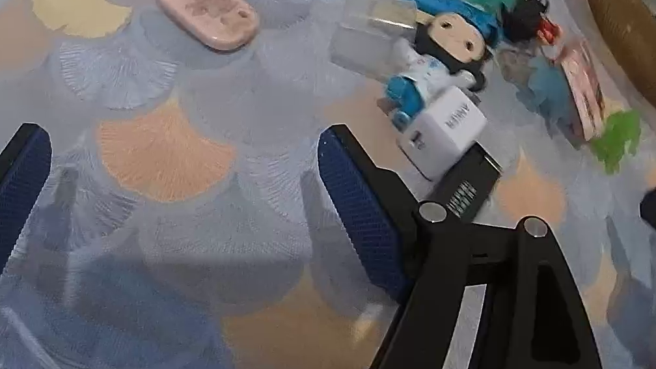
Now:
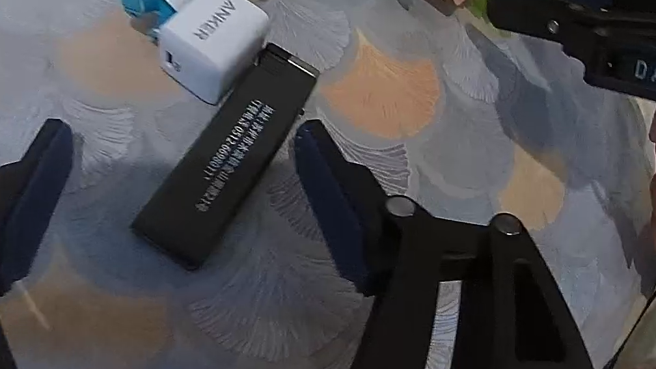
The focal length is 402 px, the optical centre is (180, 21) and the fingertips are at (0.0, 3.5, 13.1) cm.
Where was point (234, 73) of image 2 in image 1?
[459, 159]
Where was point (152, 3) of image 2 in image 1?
[408, 91]
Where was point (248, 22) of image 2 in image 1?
[477, 123]
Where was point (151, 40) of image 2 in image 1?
[392, 119]
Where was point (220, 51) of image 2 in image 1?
[461, 139]
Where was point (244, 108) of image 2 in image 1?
[457, 185]
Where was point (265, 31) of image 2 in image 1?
[481, 132]
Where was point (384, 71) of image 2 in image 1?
[533, 182]
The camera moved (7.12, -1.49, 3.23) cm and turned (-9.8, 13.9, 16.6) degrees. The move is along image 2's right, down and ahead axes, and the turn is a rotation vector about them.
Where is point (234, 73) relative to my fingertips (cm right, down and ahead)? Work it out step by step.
Same point in image 1: (459, 159)
Lens distortion: too large to triangulate
Estimated depth ≈ 12.9 cm
Right of the camera = (x − centre x) × depth ÷ focal length = (234 − 180) × 12.9 ÷ 402 = 1.7 cm
Down from the camera = (y − centre y) × depth ÷ focal length = (73 − 21) × 12.9 ÷ 402 = 1.7 cm
Offset = (right, down, depth) − fingertips = (1.7, 1.7, 12.9) − (0.0, 3.5, 13.1) = (1.7, -1.8, -0.2) cm
Between the fingers? no
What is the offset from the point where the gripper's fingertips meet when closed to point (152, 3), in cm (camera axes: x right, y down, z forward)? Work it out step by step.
Same point in image 1: (408, 91)
Lens distortion: too large to triangulate
Estimated depth ≈ 14.4 cm
Right of the camera = (x − centre x) × depth ÷ focal length = (152 − 180) × 14.4 ÷ 402 = -1.0 cm
Down from the camera = (y − centre y) × depth ÷ focal length = (3 − 21) × 14.4 ÷ 402 = -0.6 cm
Offset = (right, down, depth) − fingertips = (-1.0, -0.6, 14.4) − (0.0, 3.5, 13.1) = (-1.0, -4.1, 1.3) cm
Between the fingers? no
